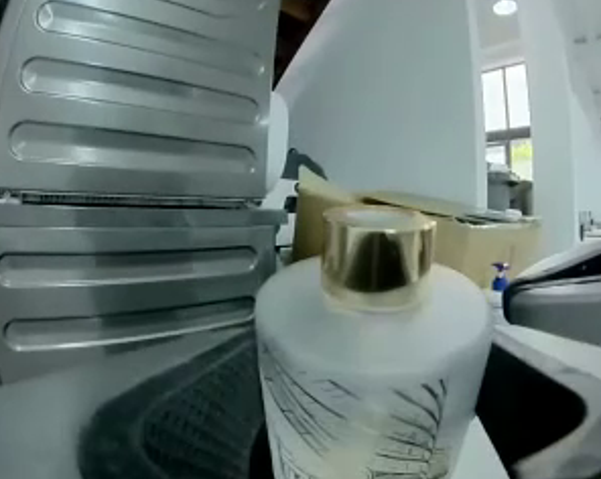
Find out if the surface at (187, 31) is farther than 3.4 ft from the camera nope
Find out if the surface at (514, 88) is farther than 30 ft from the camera nope
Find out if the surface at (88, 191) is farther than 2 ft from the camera nope
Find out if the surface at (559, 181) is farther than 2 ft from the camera yep
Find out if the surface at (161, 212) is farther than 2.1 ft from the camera nope
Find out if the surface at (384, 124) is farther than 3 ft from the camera yep
